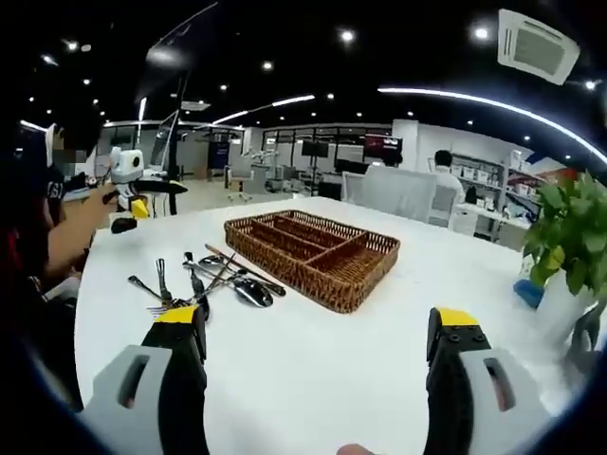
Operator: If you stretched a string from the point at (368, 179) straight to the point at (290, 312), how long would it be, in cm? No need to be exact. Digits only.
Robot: 106
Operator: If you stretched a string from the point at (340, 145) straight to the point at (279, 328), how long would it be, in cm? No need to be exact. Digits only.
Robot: 573
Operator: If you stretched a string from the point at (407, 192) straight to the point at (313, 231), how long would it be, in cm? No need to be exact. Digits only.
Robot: 75
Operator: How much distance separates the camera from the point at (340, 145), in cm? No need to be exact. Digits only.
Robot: 542
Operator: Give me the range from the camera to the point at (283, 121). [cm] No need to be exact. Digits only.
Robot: 546
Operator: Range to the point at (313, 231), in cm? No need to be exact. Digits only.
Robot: 49
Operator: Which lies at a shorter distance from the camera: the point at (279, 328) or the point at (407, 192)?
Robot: point at (279, 328)
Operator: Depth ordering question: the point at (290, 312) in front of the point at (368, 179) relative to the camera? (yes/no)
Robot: Yes
